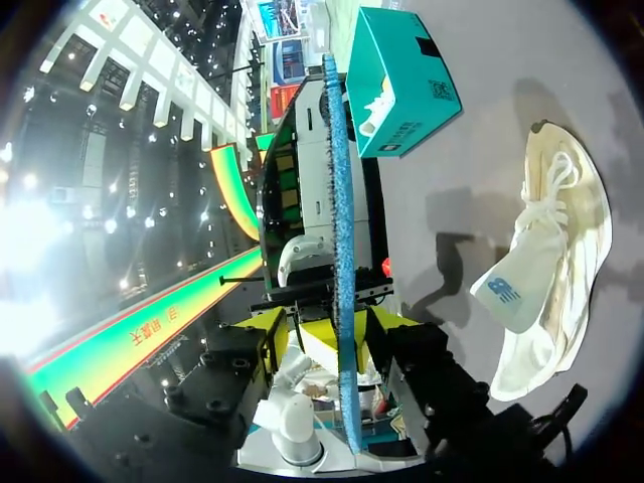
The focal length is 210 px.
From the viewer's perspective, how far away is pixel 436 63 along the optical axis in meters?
0.27

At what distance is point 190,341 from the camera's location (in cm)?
452.1

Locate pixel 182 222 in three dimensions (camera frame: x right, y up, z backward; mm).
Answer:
(-4070, 243, -5066)

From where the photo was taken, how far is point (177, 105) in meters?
4.45

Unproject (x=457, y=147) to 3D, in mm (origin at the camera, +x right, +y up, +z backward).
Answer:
(254, 163, -335)

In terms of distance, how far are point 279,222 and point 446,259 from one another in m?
2.49

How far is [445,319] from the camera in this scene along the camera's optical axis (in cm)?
44.9

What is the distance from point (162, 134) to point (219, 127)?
8.468 feet

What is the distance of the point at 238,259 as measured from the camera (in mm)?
6767

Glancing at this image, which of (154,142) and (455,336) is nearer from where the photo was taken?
(455,336)

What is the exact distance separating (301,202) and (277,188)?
0.42m

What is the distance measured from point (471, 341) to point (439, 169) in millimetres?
388

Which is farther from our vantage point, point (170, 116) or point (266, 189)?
point (170, 116)

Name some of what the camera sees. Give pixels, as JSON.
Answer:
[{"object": "shoe", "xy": [553, 231]}, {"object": "insole", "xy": [341, 201]}]

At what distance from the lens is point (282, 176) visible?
2.70 m

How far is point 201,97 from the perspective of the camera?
209.55 inches

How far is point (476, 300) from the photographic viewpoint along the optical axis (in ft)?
1.06

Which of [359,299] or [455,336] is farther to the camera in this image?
[455,336]
